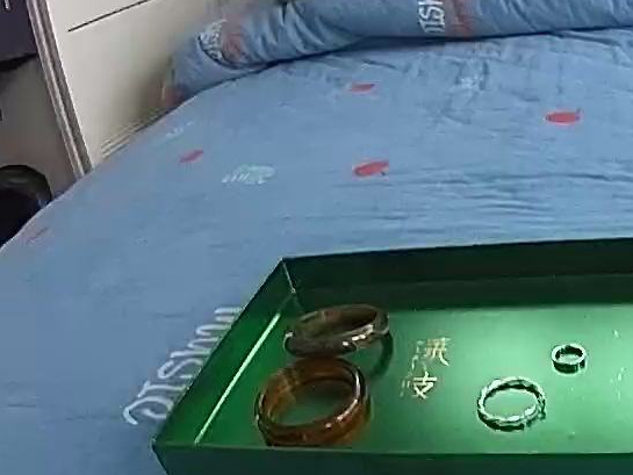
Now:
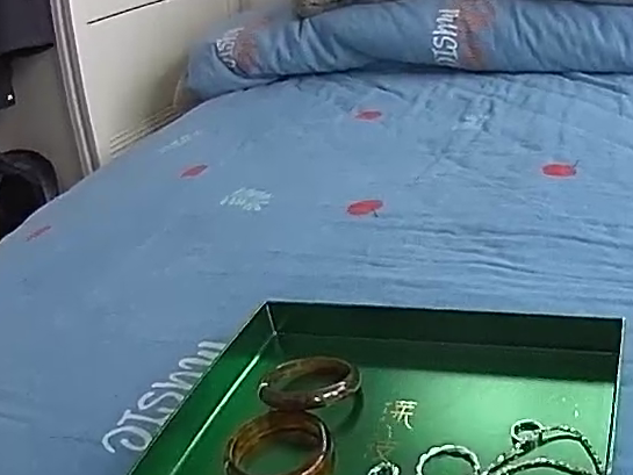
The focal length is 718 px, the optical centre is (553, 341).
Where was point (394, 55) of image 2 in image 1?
[381, 30]
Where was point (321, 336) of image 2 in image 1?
[342, 288]
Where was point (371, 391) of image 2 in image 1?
[400, 333]
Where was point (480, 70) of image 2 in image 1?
[468, 37]
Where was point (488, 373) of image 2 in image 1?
[520, 304]
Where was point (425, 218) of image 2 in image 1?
[434, 172]
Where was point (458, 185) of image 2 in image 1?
[462, 139]
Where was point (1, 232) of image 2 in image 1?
out of view
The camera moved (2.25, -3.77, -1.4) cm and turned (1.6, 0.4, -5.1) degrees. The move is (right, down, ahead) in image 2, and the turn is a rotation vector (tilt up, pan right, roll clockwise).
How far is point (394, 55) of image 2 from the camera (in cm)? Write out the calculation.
Match in image 1: (381, 30)
Lens distortion: too large to triangulate
Estimated depth ≈ 136.9 cm
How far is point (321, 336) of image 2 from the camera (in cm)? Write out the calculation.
Match in image 1: (342, 288)
Lens distortion: too large to triangulate
Estimated depth ≈ 56.8 cm
